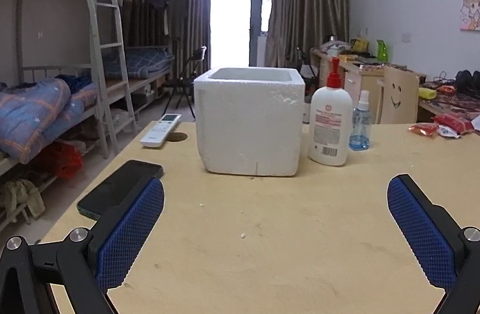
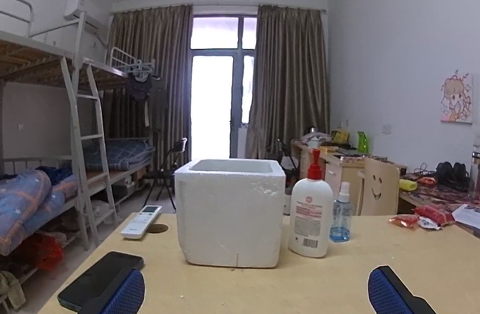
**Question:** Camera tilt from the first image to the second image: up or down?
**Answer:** Up

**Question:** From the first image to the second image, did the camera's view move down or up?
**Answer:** Up

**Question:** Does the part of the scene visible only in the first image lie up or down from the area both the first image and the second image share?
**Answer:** Down

